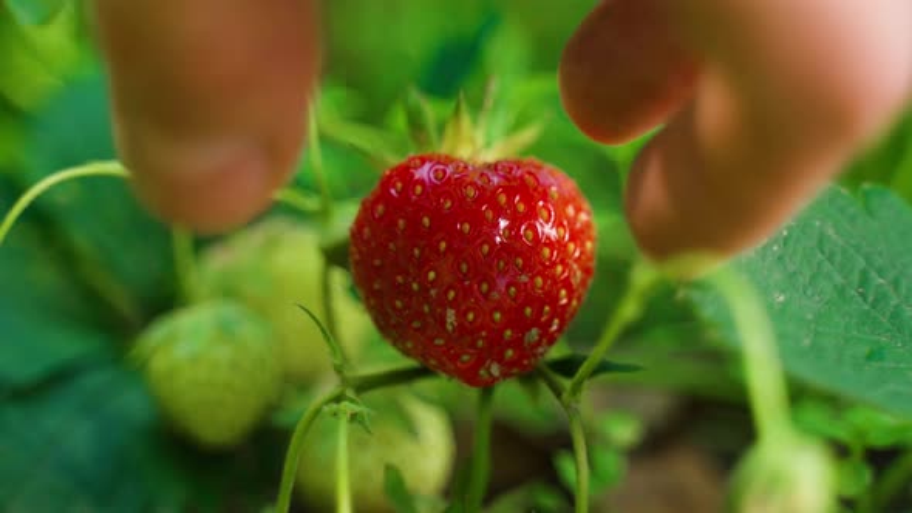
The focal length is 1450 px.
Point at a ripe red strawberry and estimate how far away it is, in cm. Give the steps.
Location: (472, 263)
Opposite edges: (351, 254), (592, 269)
Apparent span = sqrt((592 - 351)^2 + (269 - 254)^2) = 241 px
Physical span: about 2.4 cm
Depth = focal length * physical span / apparent span = 1450 * 2.4 / 241 = 14.4 cm
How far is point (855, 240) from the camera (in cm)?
15.7
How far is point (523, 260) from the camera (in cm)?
14.3
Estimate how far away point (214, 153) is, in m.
0.100
